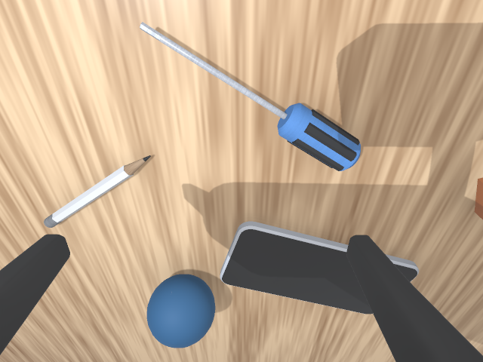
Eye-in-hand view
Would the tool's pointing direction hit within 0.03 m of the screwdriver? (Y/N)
N.
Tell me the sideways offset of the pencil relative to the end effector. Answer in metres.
Left 0.089 m.
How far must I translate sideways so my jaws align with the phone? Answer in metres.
Right 0.061 m.
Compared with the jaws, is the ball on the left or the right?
Left.
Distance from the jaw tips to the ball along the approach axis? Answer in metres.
0.057 m.
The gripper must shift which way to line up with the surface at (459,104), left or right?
Right.
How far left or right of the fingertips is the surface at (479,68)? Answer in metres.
Right 0.138 m.
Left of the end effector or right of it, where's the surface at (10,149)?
Left.
